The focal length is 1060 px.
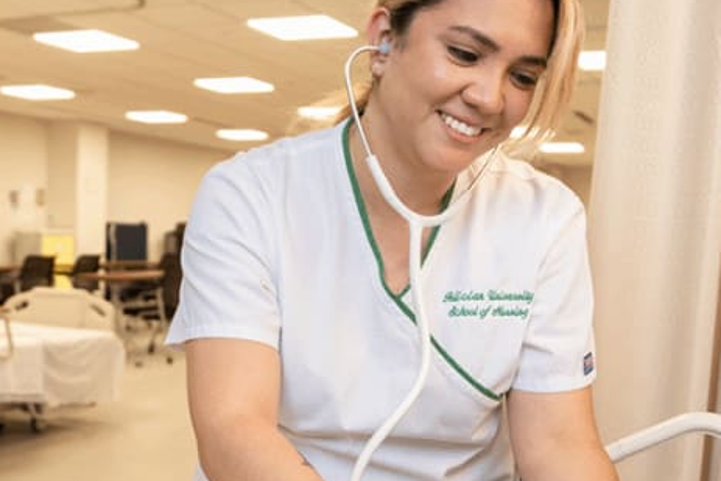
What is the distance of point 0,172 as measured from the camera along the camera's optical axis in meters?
11.0

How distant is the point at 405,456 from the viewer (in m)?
1.25

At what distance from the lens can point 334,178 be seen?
1262mm

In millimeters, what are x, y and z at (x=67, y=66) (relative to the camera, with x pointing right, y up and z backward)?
(-2105, 1253, -7540)

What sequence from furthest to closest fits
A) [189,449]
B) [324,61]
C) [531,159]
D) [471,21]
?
1. [324,61]
2. [189,449]
3. [531,159]
4. [471,21]

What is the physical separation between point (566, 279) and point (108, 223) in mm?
11628

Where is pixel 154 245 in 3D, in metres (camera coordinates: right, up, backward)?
(-2.71, -0.06, -13.78)

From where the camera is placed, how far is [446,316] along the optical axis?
1.24 metres

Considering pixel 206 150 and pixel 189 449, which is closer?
pixel 189 449

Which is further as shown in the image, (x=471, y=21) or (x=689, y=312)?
(x=689, y=312)

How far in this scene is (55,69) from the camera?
25.2 feet

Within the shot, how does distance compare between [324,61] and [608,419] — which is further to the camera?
[324,61]

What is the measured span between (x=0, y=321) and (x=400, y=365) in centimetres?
382

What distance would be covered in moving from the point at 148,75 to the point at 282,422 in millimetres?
6997

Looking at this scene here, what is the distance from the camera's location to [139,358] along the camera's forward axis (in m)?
8.40

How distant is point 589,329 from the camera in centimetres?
132

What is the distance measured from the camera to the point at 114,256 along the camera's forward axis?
12322 millimetres

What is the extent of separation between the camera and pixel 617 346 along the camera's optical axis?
161cm

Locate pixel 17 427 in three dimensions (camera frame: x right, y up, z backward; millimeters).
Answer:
(-1828, -994, -5430)

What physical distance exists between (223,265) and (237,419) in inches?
7.1

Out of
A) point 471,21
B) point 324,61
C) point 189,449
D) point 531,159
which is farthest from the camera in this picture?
point 324,61

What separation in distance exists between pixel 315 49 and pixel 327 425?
18.9 feet

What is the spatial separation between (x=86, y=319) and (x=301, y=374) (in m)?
4.85
